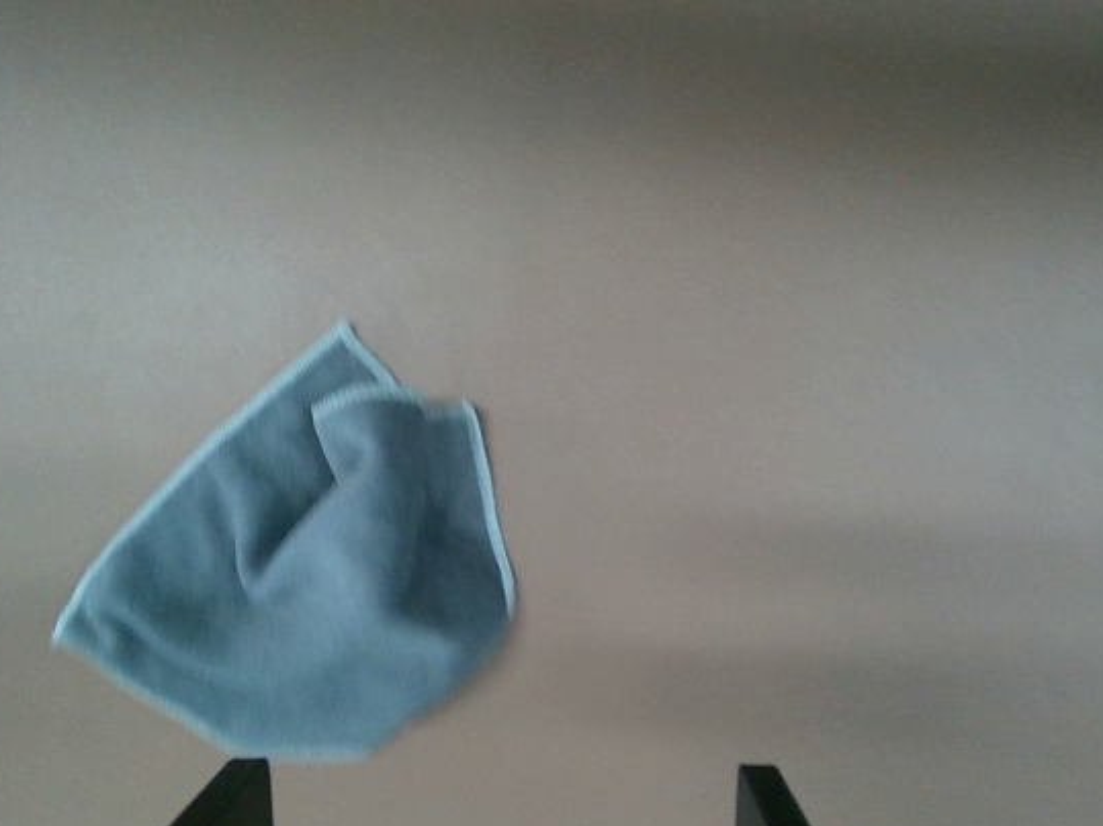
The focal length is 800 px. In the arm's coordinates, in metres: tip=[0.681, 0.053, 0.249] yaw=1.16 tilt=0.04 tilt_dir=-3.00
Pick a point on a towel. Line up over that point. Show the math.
Towel: pixel (310, 583)
Spot straight below the gripper: (549, 569)
Gap right in the image ≈ -0.116 m
Gap up in the image ≈ 0.000 m
Image right, in the arm's axes = (cos(yaw), sin(yaw)) = (cos(1.16), sin(1.16)) = (0.399, 0.917)
Image up, in the arm's axes = (-sin(yaw), cos(yaw)) = (-0.917, 0.399)
Move = gap right × image right + gap up × image up = -0.116 × (0.399, 0.917) + 0.000 × (-0.917, 0.399) = (-0.046, -0.106) m
Goal = tip + move = (0.681, 0.053) + (-0.046, -0.106) = (0.635, -0.053) m
Length of the move = √((-0.046)² + (-0.106)²) = 0.116 m
Lined up before moving (within 0.02 m)? 0.116 ≥ 0.02, so no
